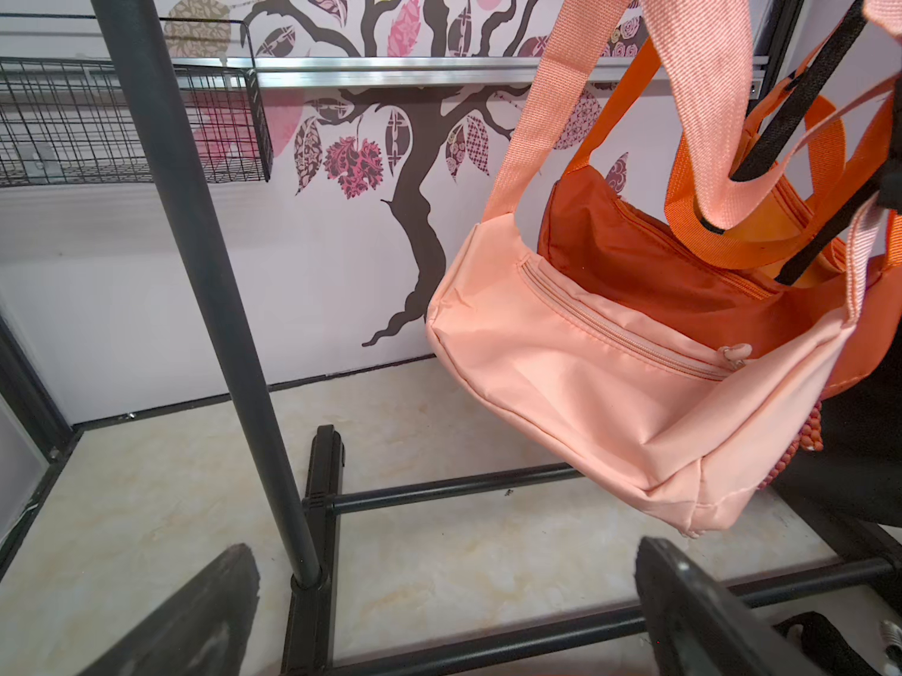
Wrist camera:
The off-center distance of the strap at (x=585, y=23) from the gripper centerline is 9 centimetres right.
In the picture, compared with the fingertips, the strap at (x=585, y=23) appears higher.
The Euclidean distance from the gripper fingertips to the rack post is 19 centimetres.
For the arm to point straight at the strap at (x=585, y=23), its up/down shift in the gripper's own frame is 14 centimetres up.
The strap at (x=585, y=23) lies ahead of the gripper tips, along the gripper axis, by 23 centimetres.
